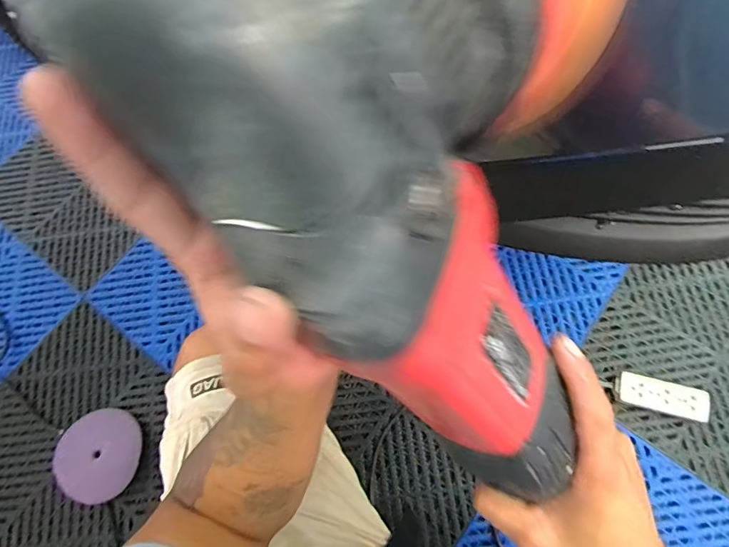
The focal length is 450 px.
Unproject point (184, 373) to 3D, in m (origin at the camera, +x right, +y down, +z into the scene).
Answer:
(-0.213, 0.118, 0.536)

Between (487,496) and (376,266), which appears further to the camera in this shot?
(487,496)

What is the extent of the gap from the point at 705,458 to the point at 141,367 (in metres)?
0.99

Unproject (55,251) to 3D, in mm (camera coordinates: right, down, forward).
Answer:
(-654, -46, 961)

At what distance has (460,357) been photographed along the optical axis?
0.537ft

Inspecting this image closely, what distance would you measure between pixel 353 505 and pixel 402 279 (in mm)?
461

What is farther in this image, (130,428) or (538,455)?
(130,428)

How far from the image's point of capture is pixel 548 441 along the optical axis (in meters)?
0.22

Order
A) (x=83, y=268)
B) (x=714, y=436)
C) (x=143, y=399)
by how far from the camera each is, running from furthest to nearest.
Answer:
(x=83, y=268) > (x=143, y=399) > (x=714, y=436)

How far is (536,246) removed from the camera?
1.226ft

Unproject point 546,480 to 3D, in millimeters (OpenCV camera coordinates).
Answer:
(91, 103, 226)

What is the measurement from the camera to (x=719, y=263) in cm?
83.1

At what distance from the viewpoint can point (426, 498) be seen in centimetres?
74.0

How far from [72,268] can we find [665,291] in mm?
1163

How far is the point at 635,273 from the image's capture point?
840 millimetres

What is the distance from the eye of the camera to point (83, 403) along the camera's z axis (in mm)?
844

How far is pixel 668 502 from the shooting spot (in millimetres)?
714

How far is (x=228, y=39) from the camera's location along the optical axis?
91 millimetres

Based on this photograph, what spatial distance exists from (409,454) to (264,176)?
0.74 metres

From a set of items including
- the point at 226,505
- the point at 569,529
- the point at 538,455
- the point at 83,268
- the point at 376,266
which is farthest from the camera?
the point at 83,268

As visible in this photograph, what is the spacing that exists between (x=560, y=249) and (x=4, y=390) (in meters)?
1.03

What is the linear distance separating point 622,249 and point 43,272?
3.480ft

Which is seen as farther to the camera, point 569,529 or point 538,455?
point 569,529
